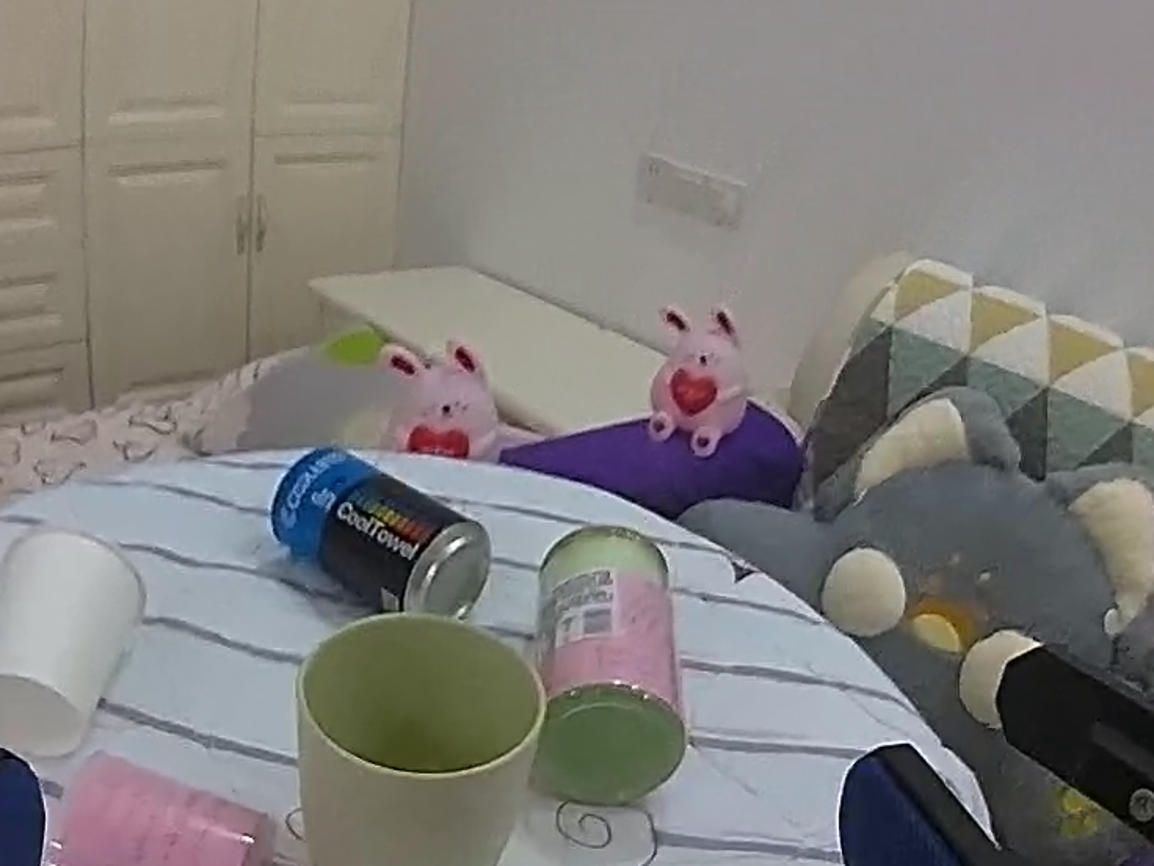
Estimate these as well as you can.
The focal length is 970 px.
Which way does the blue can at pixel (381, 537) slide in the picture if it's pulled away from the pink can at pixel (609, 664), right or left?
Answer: left
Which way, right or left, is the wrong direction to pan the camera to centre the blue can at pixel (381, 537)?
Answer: right
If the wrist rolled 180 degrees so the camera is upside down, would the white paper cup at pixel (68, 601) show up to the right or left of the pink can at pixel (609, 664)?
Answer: right
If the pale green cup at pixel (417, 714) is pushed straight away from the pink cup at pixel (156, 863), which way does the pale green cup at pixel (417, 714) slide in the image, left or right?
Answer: right
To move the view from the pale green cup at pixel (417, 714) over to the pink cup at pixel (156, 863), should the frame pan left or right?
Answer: left
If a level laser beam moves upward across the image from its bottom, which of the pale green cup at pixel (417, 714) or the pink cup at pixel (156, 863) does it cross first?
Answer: the pink cup
